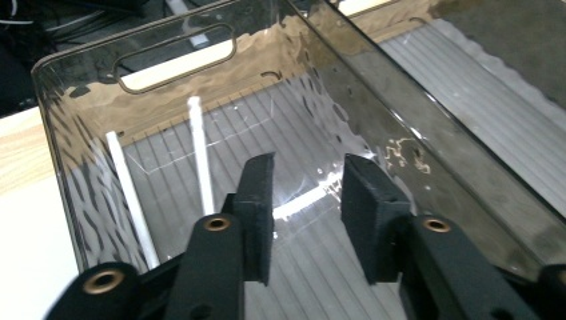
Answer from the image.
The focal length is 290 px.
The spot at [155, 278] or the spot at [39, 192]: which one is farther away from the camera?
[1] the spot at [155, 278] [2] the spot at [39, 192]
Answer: 2
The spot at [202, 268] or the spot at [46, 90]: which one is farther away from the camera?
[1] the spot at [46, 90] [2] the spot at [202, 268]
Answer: 1
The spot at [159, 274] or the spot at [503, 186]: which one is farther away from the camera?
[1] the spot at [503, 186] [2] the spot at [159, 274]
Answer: 1
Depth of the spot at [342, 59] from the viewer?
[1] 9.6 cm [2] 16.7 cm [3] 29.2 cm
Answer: 2
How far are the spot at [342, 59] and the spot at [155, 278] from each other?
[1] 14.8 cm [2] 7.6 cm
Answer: 1
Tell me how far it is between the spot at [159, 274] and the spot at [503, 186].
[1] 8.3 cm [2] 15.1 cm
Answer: 2
